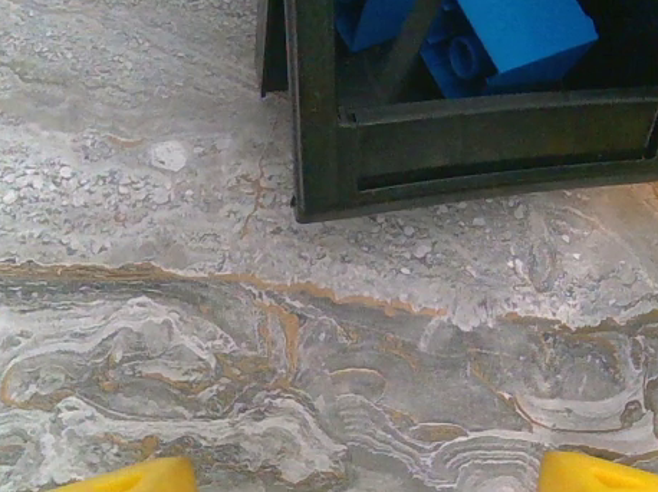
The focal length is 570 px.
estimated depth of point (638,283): 18.7 centimetres
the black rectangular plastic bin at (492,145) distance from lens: 15.0 centimetres
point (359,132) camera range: 13.6 centimetres
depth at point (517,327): 17.5 centimetres
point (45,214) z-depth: 16.3 centimetres
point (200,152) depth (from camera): 17.7 centimetres
